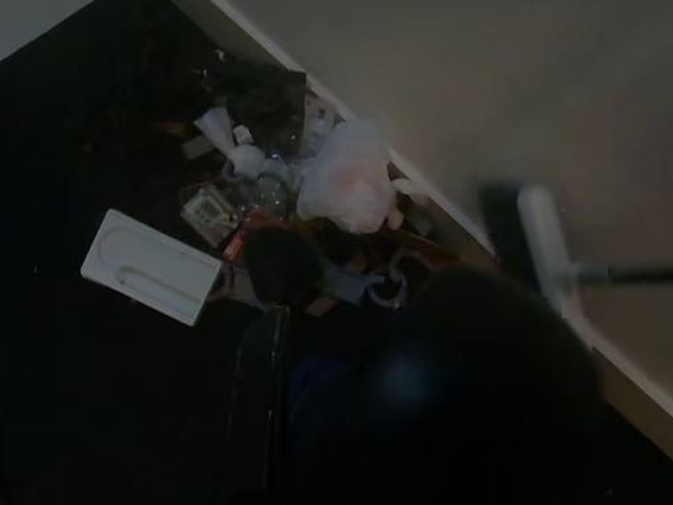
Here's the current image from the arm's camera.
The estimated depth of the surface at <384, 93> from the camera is 0.605 m.
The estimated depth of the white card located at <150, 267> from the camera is 0.653 m.
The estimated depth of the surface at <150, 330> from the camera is 0.647 m.
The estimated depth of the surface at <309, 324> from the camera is 0.664 m.
